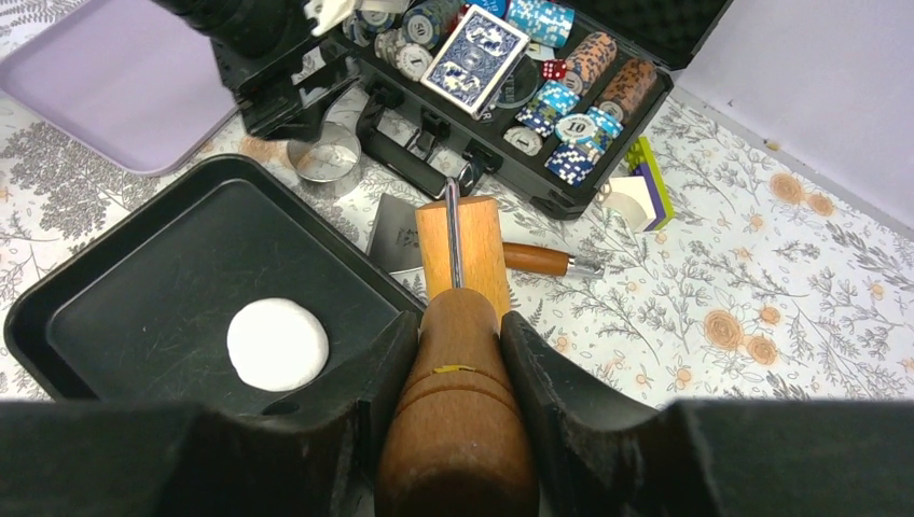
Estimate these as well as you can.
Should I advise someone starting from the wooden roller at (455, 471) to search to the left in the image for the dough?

Yes

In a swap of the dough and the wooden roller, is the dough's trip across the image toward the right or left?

Right

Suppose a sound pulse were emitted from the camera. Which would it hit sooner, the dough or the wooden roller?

The wooden roller

